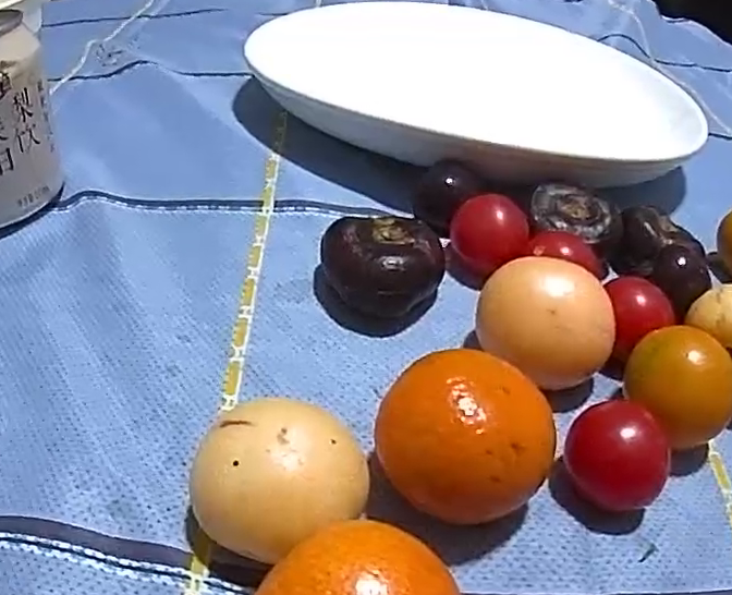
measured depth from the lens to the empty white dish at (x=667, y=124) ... 362 mm.
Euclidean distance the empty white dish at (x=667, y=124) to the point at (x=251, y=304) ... 275 mm.
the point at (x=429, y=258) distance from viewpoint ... 226 mm.
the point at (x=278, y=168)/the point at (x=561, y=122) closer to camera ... The point at (x=278, y=168).
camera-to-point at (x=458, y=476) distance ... 148 mm.
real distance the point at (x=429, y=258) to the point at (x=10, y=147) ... 174 mm.
